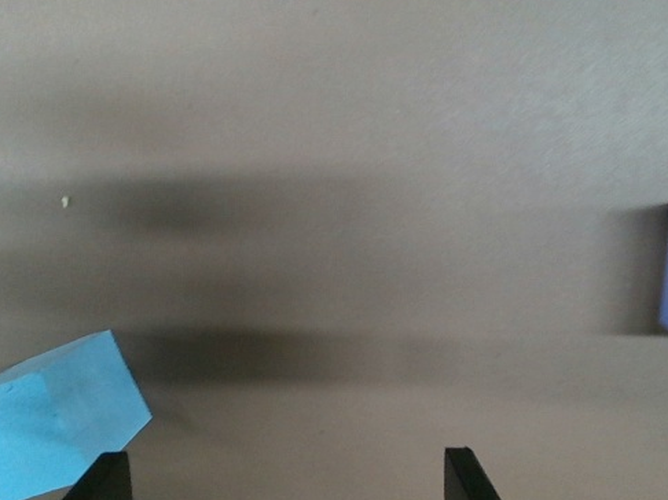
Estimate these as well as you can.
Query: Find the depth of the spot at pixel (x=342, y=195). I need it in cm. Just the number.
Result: 26.6
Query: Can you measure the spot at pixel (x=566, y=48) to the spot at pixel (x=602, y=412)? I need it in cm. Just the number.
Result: 17.9
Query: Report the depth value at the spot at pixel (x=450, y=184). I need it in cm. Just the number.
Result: 25.9
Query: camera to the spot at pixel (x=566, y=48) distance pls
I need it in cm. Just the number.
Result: 24.2
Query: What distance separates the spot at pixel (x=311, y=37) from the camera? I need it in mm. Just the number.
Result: 254
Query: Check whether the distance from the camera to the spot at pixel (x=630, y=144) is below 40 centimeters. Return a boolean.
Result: true
